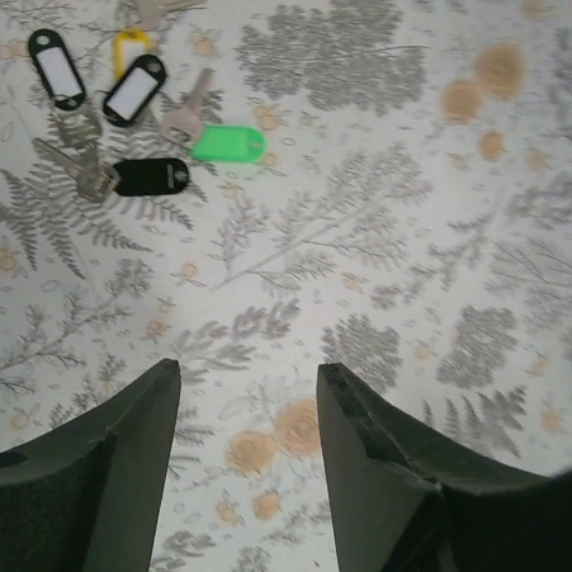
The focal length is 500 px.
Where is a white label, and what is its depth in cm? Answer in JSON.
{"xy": [141, 83], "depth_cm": 29.1}
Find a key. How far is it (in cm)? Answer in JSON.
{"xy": [183, 126], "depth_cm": 30.2}
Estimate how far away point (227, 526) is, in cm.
31.8
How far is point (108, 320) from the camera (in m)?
0.298
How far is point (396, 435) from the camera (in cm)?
8.8
